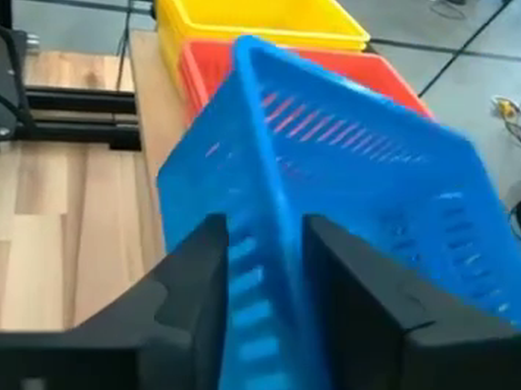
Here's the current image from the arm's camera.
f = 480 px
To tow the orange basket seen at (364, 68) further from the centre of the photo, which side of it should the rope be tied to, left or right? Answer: Right
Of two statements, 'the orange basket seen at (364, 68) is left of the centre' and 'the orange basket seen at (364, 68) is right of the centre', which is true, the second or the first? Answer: The second
